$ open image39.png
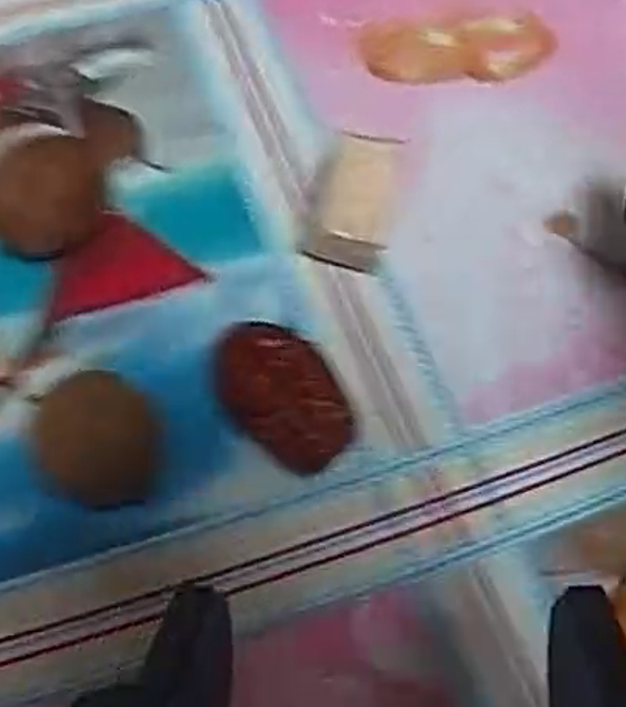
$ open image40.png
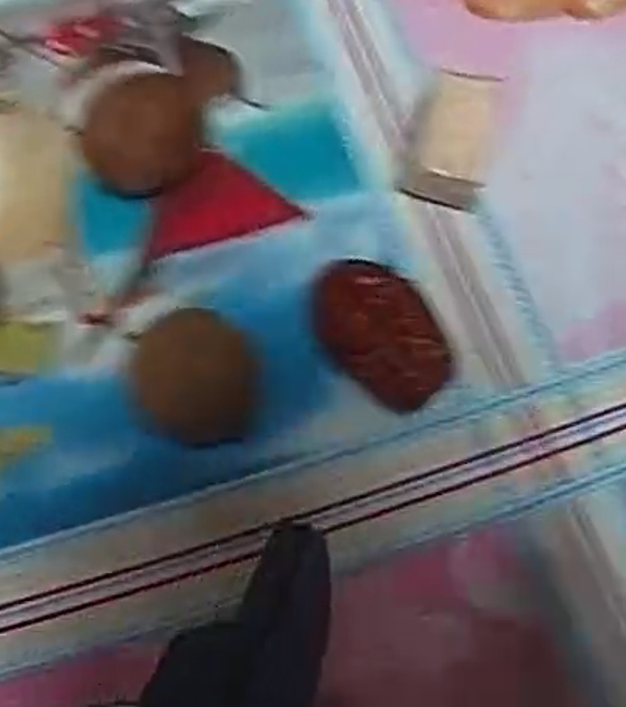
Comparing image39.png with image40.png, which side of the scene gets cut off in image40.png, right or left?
Right.
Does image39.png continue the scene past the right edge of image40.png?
Yes.
